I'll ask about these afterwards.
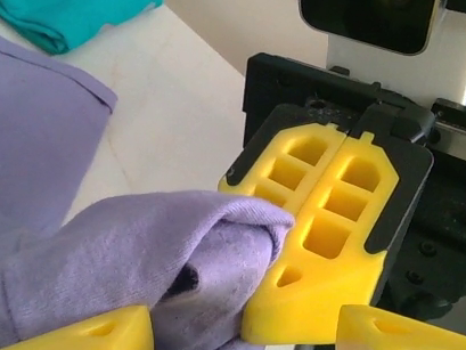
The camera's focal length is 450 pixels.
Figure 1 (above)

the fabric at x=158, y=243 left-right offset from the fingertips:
1.8 centimetres left
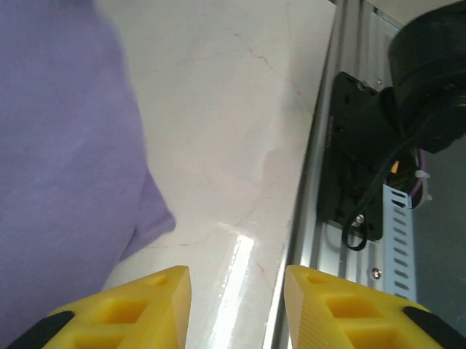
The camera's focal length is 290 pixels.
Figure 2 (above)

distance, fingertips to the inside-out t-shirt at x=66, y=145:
16.7 centimetres
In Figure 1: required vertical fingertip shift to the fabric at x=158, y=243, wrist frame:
1.6 centimetres up
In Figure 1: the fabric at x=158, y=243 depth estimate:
9.4 centimetres
